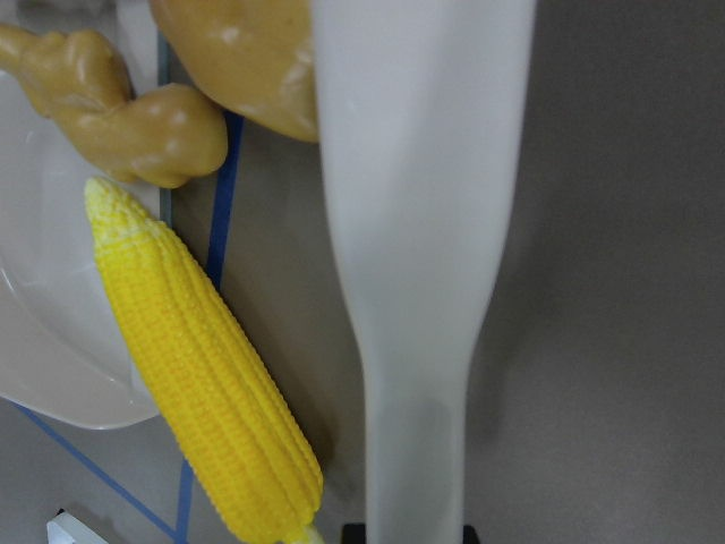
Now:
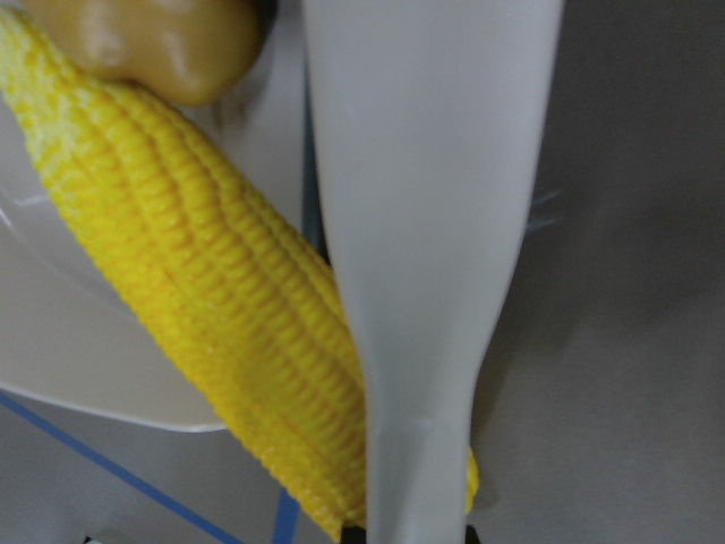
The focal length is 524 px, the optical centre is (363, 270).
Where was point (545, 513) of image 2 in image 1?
[323, 509]
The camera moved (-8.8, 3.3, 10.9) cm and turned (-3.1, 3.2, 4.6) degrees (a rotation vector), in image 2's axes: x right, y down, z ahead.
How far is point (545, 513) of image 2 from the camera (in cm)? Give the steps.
In image 1: (323, 509)
Lens distortion: small
Without the rotation = (323, 509) rotated by (3.1, -3.2, -4.6) degrees = (313, 480)
Disparity in x = 313 - 545 = -232 px
Pixels from centre = 313 - 363 = -50 px
Depth = (focal length × move right - pixels from centre × move ahead) / disparity = (524 × (-8.8) - (-50) × 10.9) / (-232) = (-4611.2 - (-545)) / (-232) = -4066.2 / (-232) = 17.5 cm
